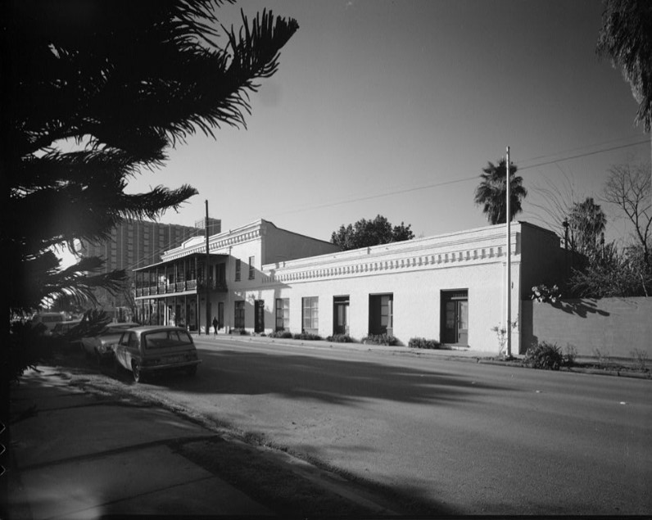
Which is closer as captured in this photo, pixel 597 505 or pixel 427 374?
pixel 597 505

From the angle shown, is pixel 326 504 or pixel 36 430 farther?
pixel 36 430

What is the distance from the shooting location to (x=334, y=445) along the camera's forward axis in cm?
603

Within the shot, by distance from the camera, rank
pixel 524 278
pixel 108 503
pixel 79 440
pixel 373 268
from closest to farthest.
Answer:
pixel 108 503 < pixel 79 440 < pixel 524 278 < pixel 373 268

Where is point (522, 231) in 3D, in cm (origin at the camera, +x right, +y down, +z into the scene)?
(857, -125, 1952)

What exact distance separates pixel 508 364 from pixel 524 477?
12.4 m

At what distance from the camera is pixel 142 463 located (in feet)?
15.8

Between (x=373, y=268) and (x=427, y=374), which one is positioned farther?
(x=373, y=268)

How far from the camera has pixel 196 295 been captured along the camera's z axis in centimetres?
4125

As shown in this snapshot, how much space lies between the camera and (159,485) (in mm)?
4207

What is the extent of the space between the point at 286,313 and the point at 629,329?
21.0 meters

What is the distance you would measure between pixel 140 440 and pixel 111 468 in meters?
0.99

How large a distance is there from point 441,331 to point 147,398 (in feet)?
52.5

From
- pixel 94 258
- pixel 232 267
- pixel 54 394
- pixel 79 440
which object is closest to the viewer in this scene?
pixel 94 258

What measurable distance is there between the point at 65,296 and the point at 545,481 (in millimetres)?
4925

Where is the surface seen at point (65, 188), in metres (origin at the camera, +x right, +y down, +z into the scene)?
(-1.08, -0.30, 1.85)

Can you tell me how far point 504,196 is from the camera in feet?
107

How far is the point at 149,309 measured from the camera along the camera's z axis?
5306cm

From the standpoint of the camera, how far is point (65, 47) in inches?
60.4

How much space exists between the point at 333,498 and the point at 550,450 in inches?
130

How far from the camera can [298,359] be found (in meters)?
16.3

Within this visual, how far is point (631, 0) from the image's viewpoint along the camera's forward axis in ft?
22.1

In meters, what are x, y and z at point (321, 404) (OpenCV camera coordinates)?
(-0.09, 2.77, 8.58)
